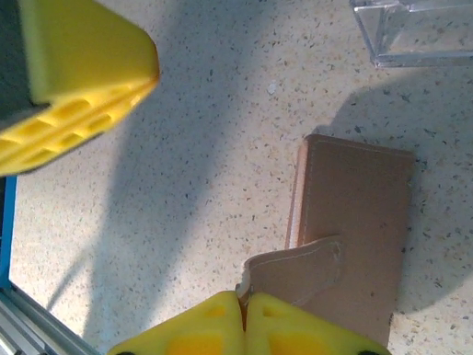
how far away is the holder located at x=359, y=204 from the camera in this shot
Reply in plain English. The holder located at x=359, y=204 sits about 15.8 centimeters away.
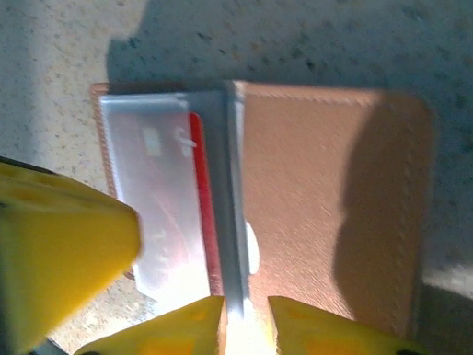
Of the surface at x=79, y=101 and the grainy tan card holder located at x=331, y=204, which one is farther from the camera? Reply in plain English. It's the surface at x=79, y=101.
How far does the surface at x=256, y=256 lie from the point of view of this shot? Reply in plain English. The surface at x=256, y=256 sits about 13.5 centimeters away.
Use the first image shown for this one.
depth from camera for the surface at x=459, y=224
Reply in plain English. Close to 18.2 centimeters.
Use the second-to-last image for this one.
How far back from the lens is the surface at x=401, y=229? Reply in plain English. Roughly 19.1 centimeters.
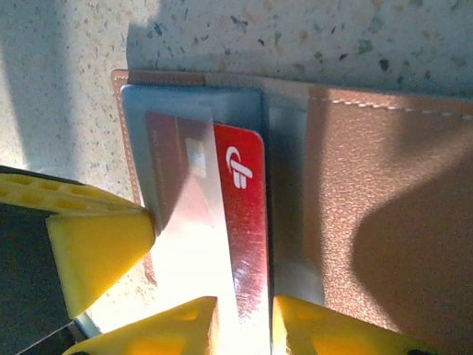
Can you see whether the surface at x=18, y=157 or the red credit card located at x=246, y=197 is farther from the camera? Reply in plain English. Looks like the surface at x=18, y=157.
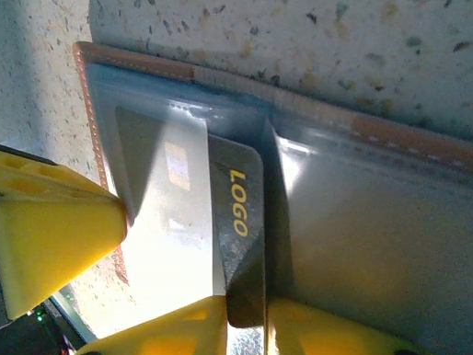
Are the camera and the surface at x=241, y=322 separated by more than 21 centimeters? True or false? False.
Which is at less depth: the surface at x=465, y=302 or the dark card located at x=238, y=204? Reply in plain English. It's the surface at x=465, y=302.
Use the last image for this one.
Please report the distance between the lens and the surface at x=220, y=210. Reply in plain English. Roughly 9.2 centimeters.
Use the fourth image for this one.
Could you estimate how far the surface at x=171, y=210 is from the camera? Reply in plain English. That's 11.6 centimeters.
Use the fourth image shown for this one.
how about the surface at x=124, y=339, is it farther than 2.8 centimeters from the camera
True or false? True.
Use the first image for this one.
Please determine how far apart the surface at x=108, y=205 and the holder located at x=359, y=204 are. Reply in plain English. Around 30.2 centimeters.
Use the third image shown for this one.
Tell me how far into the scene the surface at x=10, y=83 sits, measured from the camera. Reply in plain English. 29.9 centimeters, roughly.
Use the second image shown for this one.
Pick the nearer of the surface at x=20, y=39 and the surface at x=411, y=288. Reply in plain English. The surface at x=411, y=288 sits closer.
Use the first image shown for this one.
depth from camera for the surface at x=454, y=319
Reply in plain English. 18.2 centimeters, roughly.
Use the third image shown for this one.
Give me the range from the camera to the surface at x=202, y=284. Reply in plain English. About 13.0 centimeters from the camera.
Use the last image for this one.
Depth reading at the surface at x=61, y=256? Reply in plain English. Close to 10.4 centimeters.
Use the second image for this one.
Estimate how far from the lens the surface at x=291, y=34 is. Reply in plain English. It's roughly 10.8 centimeters from the lens.
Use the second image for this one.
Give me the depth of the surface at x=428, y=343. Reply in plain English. Somewhere near 11.0 centimeters.
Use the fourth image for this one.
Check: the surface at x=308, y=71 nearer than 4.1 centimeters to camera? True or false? False.
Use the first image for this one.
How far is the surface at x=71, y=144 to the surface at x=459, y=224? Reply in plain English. roughly 18.5 centimeters
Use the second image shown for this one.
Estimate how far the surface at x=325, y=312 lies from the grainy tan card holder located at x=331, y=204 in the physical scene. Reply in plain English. It comes to 4.0 centimeters.
